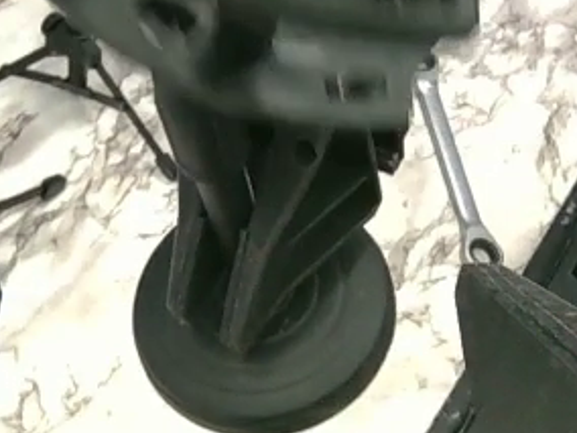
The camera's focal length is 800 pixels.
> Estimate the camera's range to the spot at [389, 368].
Around 57.5 cm.
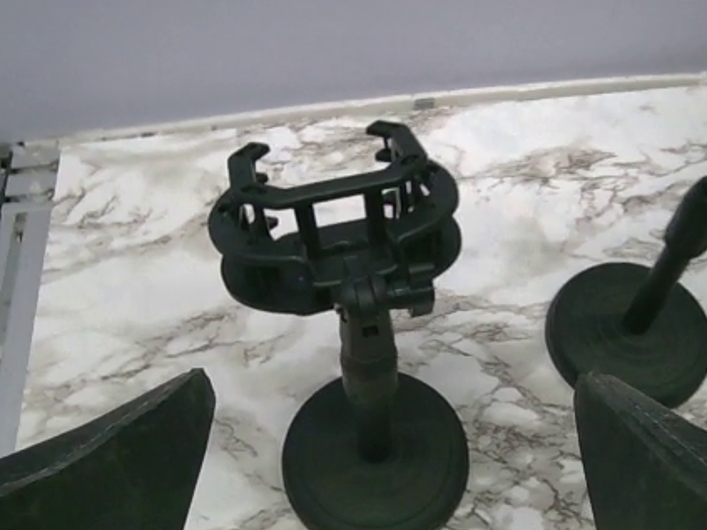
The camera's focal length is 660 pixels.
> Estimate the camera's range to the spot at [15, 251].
Around 51.9 cm.
